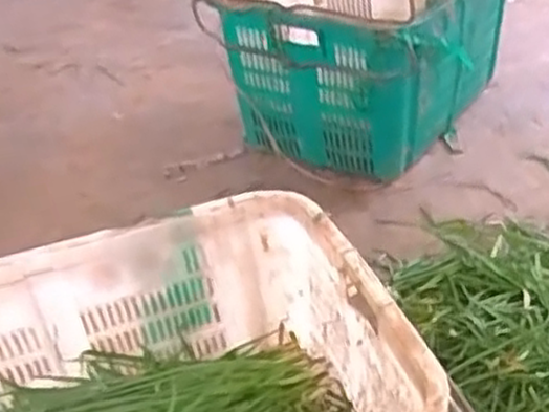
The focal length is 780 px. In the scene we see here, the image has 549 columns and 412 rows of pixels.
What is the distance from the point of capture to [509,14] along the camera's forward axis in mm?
2526

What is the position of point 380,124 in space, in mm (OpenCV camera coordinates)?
(227, -174, 1673)

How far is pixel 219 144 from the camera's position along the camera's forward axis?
6.740 ft

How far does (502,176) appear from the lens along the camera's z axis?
173.2 centimetres

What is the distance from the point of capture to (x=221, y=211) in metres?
1.033

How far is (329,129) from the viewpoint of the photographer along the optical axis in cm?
172.0

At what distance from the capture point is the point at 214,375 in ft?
3.502

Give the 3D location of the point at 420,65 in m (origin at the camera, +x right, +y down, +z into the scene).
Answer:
(0.295, -0.283, 1.584)

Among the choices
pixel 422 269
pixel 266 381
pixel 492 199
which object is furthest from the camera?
pixel 492 199

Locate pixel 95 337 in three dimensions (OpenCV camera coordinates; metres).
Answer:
(-0.232, 0.174, 1.066)

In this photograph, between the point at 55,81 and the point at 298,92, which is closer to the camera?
the point at 298,92

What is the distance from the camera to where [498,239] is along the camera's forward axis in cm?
146.7

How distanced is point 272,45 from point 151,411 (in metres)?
0.898

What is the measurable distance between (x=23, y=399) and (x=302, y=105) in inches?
35.71

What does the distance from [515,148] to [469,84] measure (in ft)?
0.726

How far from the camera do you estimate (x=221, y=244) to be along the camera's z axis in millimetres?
1053

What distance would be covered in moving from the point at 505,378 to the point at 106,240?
0.578 meters

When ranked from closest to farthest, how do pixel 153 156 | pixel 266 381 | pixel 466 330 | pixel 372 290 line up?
pixel 372 290 → pixel 266 381 → pixel 466 330 → pixel 153 156

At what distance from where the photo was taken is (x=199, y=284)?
1077 mm

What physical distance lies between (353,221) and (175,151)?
50.8 cm

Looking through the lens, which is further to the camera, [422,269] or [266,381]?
[422,269]

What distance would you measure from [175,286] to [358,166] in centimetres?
78.0

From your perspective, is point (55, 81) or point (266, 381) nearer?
point (266, 381)
